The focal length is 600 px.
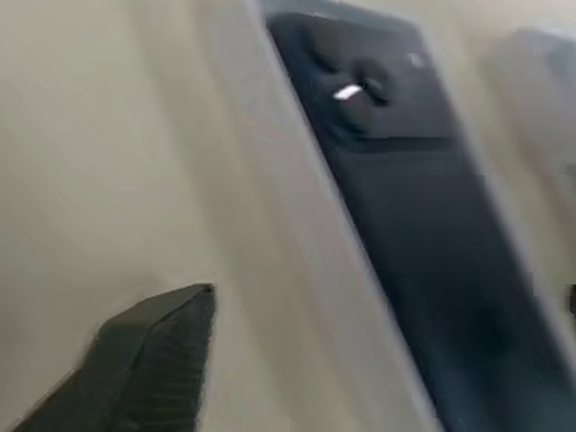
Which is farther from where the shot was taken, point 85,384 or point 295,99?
point 295,99

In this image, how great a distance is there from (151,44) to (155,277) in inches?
2.53

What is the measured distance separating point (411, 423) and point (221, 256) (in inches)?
2.30

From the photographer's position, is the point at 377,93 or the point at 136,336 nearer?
the point at 136,336

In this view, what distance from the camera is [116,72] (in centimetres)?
14.3

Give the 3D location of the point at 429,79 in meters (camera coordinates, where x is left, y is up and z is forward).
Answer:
(-0.051, 0.049, 0.214)

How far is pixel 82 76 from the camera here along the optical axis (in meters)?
0.14

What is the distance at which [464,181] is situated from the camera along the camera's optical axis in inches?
8.00

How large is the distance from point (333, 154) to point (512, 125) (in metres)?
0.19

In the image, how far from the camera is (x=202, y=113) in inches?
6.10

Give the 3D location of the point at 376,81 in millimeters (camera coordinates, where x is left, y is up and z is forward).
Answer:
(-27, 41, 182)

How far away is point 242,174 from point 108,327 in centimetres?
8.0

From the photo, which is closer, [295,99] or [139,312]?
[139,312]

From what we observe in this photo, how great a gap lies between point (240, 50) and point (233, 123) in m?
0.02

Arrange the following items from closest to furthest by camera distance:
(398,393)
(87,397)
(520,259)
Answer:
(87,397) < (398,393) < (520,259)

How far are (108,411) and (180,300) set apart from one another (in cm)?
3.0

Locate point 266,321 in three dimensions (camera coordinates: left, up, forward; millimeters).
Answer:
(5, -24, 137)

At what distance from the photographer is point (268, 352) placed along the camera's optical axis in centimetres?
13.3

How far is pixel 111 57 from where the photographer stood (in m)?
0.14

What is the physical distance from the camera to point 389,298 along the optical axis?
141 millimetres

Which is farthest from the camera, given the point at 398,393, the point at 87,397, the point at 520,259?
the point at 520,259

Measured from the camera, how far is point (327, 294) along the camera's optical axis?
146 mm

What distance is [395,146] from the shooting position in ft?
0.57
